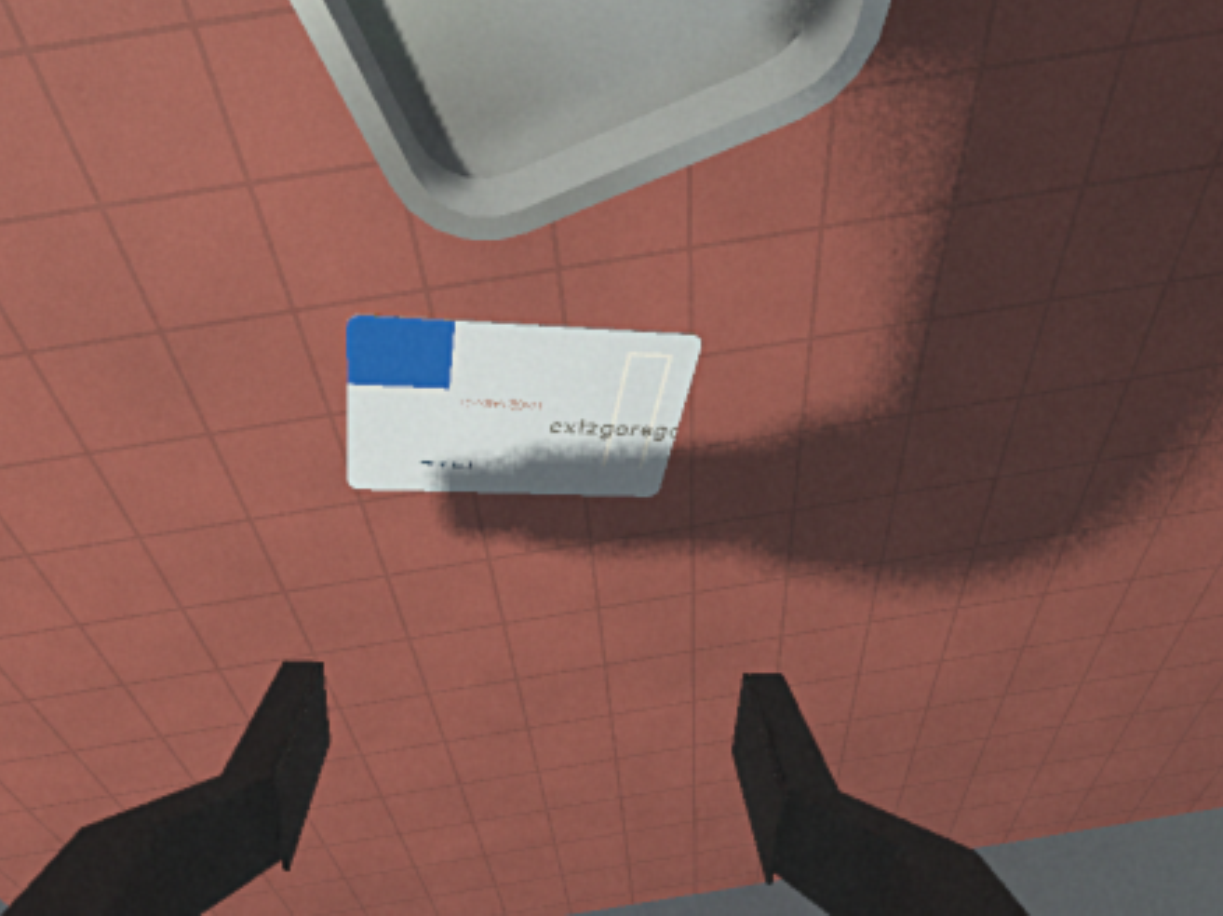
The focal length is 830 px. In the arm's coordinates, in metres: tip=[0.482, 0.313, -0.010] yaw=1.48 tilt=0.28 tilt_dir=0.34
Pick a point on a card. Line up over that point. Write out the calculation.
Card: pixel (512, 406)
Going straight down, the gripper lands at: (501, 425)
Error right in the picture ~ 0.003 m
Error up in the picture ~ 0.006 m
Picture right, in the arm's axes = (cos(yaw), sin(yaw)) = (cos(1.48), sin(1.48)) = (0.091, 0.996)
Picture up, in the arm's axes = (-sin(yaw), cos(yaw)) = (-0.996, 0.091)
Move = error right * picture right + error up * picture up = 0.003 * (0.091, 0.996) + 0.006 * (-0.996, 0.091) = (-0.006, 0.004) m
Goal = tip + move = (0.482, 0.313) + (-0.006, 0.004) = (0.476, 0.317) m
Length of the move = sqrt((-0.006)**2 + 0.004**2) = 0.007 m
Already lined up (within 0.02 m)? 0.007 < 0.02, so yes
